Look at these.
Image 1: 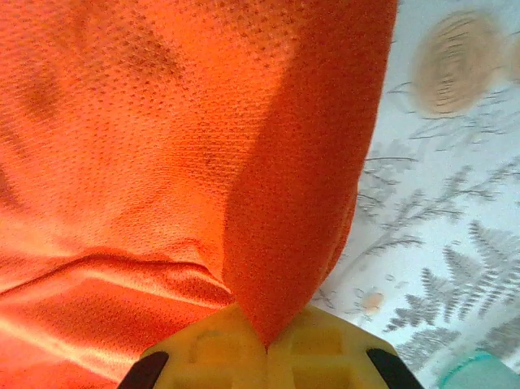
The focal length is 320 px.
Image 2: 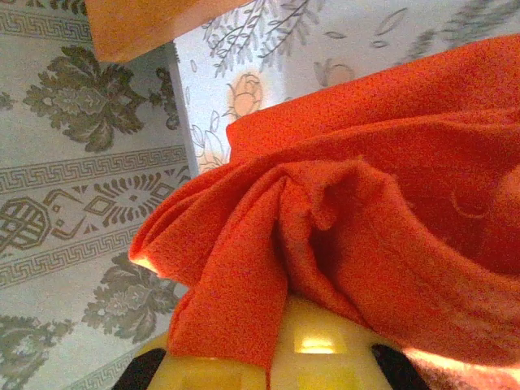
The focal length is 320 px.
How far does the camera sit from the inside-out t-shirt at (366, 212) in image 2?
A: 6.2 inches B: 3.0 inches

B

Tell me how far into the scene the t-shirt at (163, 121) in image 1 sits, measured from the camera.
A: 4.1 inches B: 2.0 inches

A

